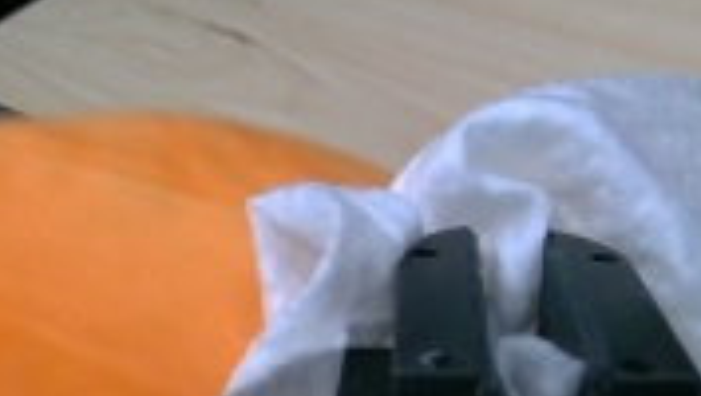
Seen from the camera, the crumpled white wipe at (x=611, y=227) lies at a depth of 10 cm.
Looking through the camera, the point at (x=429, y=366) is about 7 cm away.
From the look of it, the point at (x=243, y=108) is 35 cm from the camera.
The depth of the point at (x=556, y=124) is 10 cm.
In this image, the depth of the point at (x=699, y=176) is roughly 11 cm.
